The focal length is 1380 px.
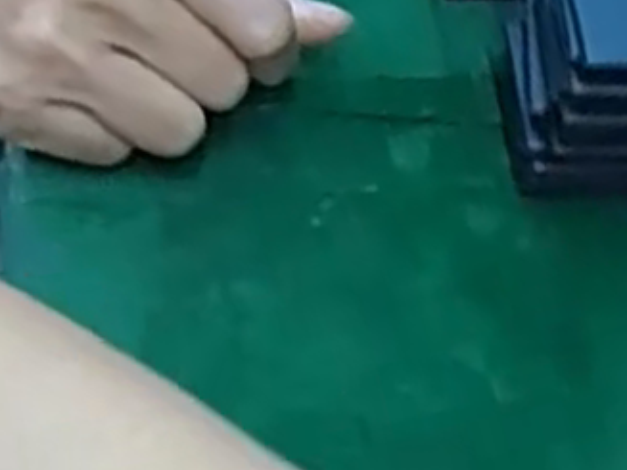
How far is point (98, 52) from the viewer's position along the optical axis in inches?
14.03

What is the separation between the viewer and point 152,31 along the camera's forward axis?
14.15 inches

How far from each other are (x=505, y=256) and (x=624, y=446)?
6.1 cm

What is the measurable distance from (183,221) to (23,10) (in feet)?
0.230

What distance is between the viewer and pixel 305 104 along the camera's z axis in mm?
403

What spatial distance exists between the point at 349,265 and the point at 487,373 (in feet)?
0.154

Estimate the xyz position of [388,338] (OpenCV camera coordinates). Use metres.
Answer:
(0.019, 0.026, 0.357)

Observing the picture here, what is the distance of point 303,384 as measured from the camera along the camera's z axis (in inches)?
13.76

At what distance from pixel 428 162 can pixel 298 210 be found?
42 millimetres

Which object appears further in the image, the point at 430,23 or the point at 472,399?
the point at 430,23

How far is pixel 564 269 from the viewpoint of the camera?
376 mm

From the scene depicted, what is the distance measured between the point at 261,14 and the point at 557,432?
13.2 cm

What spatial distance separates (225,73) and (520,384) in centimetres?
11.2

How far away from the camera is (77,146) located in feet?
1.220

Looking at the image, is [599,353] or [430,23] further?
[430,23]

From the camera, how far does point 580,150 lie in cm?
36.3

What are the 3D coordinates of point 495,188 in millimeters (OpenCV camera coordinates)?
(52, -13, 390)

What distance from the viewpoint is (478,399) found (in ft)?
1.140

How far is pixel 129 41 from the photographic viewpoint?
0.359 metres

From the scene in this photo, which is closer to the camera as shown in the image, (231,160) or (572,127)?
(572,127)

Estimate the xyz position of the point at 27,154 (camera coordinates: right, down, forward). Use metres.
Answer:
(-0.077, -0.022, 0.375)
